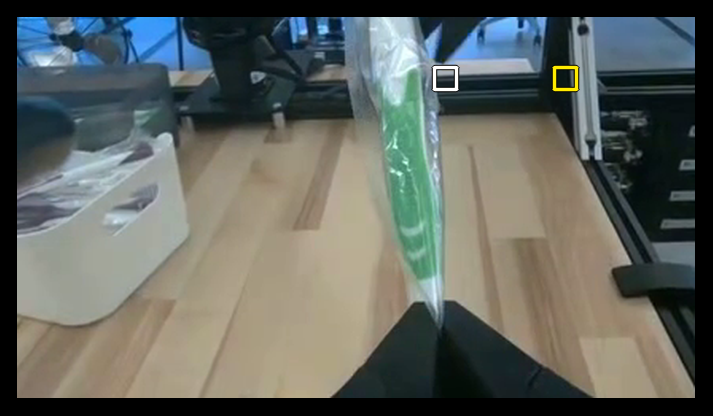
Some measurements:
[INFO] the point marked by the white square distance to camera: 616mm
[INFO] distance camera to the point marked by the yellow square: 528mm
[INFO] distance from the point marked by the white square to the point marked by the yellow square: 143mm
